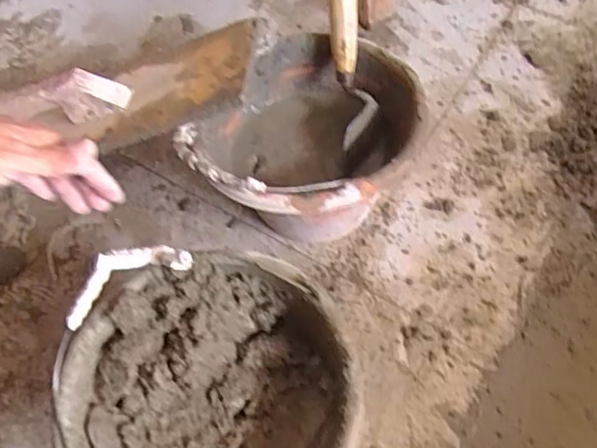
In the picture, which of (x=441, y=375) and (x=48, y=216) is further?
(x=48, y=216)

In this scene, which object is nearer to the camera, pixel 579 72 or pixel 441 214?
pixel 441 214

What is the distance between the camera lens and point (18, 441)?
0.625 meters

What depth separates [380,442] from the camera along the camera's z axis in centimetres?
58.9

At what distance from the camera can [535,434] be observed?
1.913ft

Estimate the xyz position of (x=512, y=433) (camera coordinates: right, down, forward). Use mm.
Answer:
(235, 229, 586)

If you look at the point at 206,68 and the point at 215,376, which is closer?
the point at 215,376

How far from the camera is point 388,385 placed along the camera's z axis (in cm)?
62.1

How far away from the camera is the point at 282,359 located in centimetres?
53.5

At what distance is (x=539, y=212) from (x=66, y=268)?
0.618m

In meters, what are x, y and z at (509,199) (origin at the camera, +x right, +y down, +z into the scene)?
(0.291, -0.033, 0.728)

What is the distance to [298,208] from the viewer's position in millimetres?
551

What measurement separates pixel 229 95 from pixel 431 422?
1.345ft

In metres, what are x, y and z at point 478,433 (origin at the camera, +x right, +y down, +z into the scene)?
(0.197, 0.228, 0.588)

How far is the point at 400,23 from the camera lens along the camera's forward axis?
2.974ft

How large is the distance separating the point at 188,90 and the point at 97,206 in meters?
0.176

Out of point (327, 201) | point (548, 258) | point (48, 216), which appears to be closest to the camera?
point (327, 201)

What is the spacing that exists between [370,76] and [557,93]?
35.5 centimetres

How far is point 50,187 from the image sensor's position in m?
0.496

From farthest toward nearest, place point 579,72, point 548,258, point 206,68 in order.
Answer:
point 579,72 > point 548,258 > point 206,68

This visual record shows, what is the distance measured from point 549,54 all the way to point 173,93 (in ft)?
2.029

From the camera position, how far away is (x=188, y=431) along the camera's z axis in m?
0.488

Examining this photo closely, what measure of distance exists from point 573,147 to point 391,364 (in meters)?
0.412
